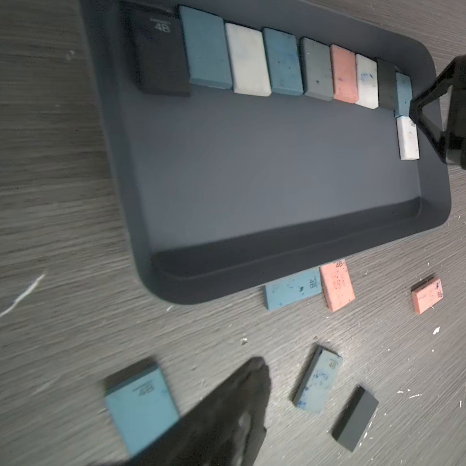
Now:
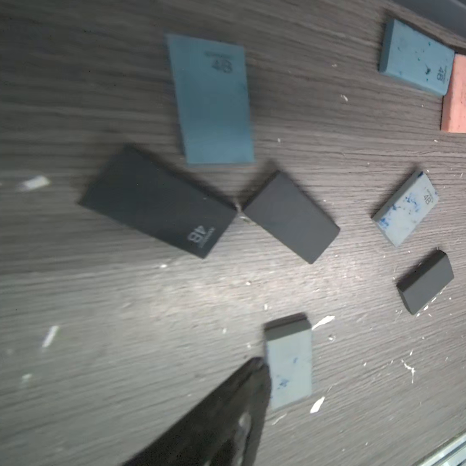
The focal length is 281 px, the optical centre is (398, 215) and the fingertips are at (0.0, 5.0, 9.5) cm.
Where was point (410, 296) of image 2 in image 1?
[345, 437]
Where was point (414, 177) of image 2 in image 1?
[317, 356]
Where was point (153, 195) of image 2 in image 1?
out of view
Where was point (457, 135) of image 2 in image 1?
[342, 306]
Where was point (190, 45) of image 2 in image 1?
[122, 392]
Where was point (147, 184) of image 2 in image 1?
out of view
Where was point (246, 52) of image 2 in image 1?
[161, 368]
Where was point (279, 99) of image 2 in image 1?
[194, 373]
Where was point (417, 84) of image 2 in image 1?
[296, 300]
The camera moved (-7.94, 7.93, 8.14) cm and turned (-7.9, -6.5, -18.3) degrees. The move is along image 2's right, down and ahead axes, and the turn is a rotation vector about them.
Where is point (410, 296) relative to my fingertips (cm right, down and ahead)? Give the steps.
In image 1: (345, 437)
Lens distortion: small
With the camera's turn undone = (345, 437) rotated by (7.9, 6.5, 18.3) degrees = (326, 357)
Parallax in x = 326 - 410 = -84 px
Pixels from centre = 326 - 398 = -72 px
Depth = (focal length * move right - pixels from centre * move ahead) / parallax = (281 * (-7.94) - (-72) * 8.14) / (-84) = (-2231.14 - (-586.08)) / (-84) = -1645.06 / (-84) = 19.6 cm
Right of the camera: about 0.9 cm
Down from the camera: about 5.3 cm
From the fingertips = (right, down, depth) - fingertips = (0.9, 5.3, 19.6) - (0.0, 5.0, 9.5) = (0.9, 0.3, 10.1) cm
Would the fingertips close on that exact spot? no
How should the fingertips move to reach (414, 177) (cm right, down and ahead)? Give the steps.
In image 1: (317, 356)
Lens distortion: small, but non-square pixels can throw off triangulation
Depth by eye: about 18.2 cm
Right of the camera: about 1.1 cm
Down from the camera: about -2.3 cm
From the fingertips = (right, down, depth) - fingertips = (1.1, -2.3, 18.2) - (0.0, 5.0, 9.5) = (1.1, -7.3, 8.7) cm
Would the fingertips close on that exact spot? no
